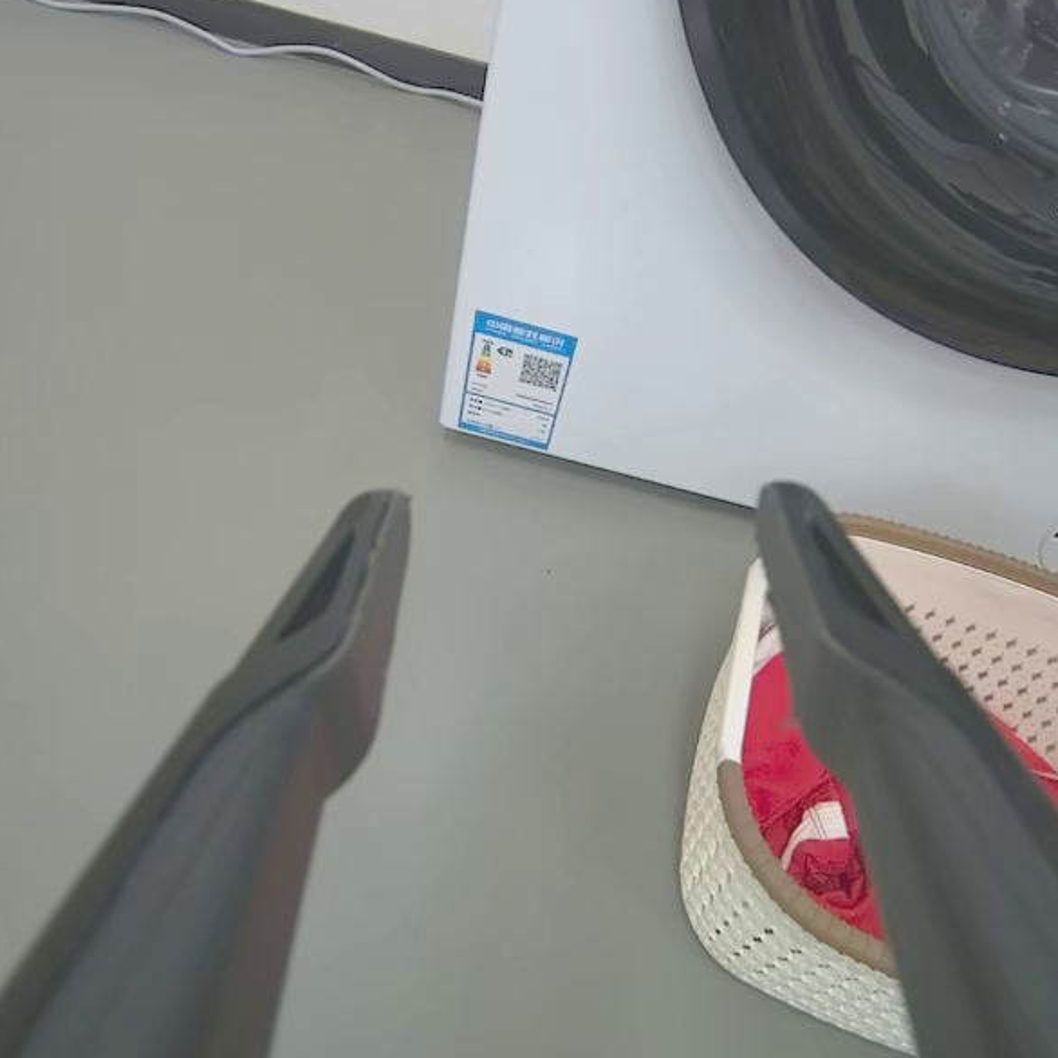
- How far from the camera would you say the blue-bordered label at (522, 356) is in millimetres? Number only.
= 586
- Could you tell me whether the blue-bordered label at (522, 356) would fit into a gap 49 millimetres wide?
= no
